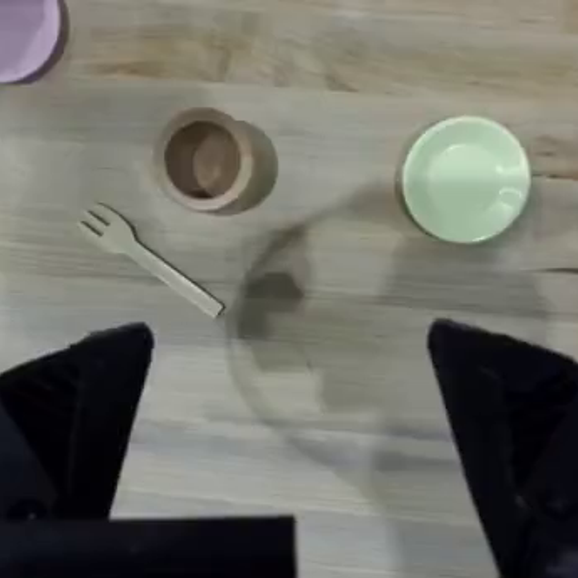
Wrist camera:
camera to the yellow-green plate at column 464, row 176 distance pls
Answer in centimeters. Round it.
39 cm, roughly.

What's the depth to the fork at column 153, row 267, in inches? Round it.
I'd estimate 16 in.

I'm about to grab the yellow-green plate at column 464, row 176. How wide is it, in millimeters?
It's about 81 mm across.

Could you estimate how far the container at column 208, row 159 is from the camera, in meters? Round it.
Maybe 0.39 m.

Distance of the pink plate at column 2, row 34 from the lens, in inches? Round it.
About 16 in.

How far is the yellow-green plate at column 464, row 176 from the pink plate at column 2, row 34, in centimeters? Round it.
Around 31 cm.

